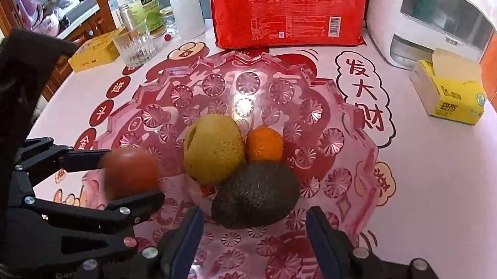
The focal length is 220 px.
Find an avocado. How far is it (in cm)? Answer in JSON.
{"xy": [260, 193], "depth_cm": 16.7}
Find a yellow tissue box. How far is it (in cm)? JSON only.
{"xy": [96, 52], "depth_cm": 39.3}
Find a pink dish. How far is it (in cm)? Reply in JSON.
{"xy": [245, 275], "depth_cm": 14.7}
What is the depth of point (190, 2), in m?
0.359
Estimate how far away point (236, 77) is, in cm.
25.5
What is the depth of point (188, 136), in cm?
20.1
